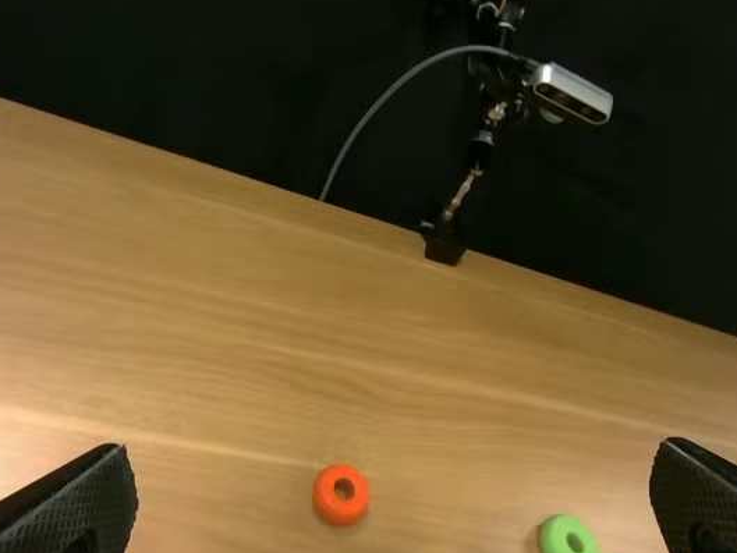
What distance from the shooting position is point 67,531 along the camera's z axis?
0.066 meters

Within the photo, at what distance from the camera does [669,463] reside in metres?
0.075

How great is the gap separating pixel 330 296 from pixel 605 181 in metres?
0.486

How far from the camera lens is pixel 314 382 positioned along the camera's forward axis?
1.580 ft

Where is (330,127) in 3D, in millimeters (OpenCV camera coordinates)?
(-49, -196, 717)

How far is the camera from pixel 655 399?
67.4 cm

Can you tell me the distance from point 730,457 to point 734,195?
0.404 metres

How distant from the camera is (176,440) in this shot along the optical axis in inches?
15.59

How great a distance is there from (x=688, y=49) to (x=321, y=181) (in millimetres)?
507

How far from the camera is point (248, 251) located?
562mm

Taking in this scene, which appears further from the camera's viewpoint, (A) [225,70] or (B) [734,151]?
(B) [734,151]

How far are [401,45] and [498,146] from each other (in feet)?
0.667

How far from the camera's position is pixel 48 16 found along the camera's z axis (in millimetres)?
606

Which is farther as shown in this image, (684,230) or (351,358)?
(684,230)

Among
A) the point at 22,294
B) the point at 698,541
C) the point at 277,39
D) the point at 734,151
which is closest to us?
the point at 698,541

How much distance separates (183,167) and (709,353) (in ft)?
2.607

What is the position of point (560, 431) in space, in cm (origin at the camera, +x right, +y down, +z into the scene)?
(20.1, 16.2, 56.3)

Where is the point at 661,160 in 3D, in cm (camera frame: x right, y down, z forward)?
(42.6, -16.9, 77.8)

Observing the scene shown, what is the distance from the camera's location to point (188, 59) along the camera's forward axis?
648 mm

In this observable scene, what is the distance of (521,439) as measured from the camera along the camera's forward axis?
0.533 metres

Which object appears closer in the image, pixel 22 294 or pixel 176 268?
pixel 22 294

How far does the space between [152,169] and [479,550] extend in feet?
1.608

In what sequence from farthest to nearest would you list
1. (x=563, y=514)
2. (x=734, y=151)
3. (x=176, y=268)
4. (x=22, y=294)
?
1. (x=734, y=151)
2. (x=176, y=268)
3. (x=563, y=514)
4. (x=22, y=294)
